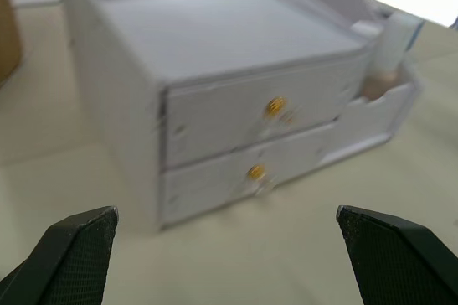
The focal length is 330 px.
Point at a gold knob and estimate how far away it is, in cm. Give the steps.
Pixel: (277, 104)
Opposite edges: (265, 117), (284, 98)
Size in pixels = sqrt((284 - 265)**2 + (117 - 98)**2) = 27 px
Real size ~ 1.7 cm
Distance from the camera = focal length * real size / size in pixels = 330 * 1.7 / 27 = 20.8 cm
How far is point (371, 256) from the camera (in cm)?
8.3
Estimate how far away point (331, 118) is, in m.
0.255
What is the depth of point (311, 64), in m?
0.204
